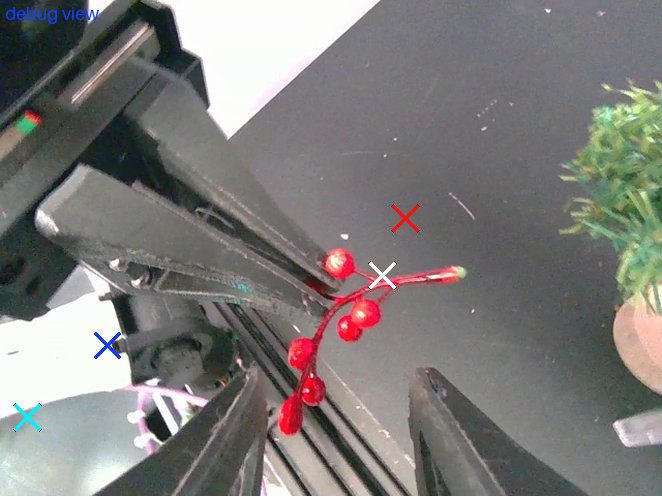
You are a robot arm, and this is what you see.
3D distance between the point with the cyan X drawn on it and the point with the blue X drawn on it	313 millimetres.
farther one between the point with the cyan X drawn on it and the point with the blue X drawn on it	The point with the cyan X drawn on it.
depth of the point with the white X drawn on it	427 millimetres.
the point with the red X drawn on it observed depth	445 millimetres.
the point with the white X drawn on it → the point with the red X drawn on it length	70 millimetres.
